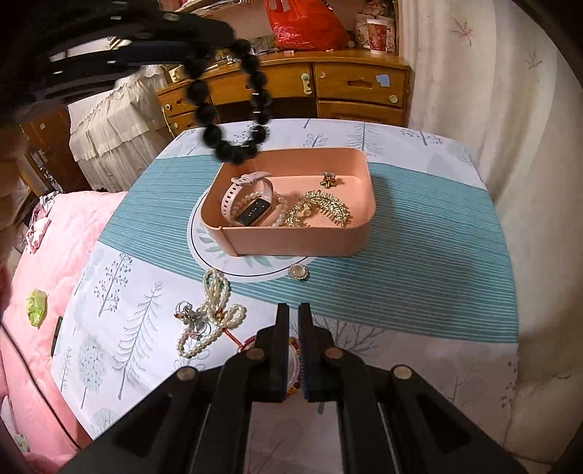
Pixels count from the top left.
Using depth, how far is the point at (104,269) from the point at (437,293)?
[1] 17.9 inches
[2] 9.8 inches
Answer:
[1] 17.9 inches
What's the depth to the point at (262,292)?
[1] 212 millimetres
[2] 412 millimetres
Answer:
[1] 212 millimetres
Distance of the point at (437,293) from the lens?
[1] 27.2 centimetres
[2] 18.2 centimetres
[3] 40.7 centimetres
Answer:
[2] 18.2 centimetres
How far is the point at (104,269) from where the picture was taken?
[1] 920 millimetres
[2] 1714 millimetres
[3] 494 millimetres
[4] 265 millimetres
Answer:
[4] 265 millimetres
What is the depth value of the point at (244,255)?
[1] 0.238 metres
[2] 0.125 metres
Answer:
[1] 0.238 metres
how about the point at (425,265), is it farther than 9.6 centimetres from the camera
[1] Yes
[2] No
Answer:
[1] Yes
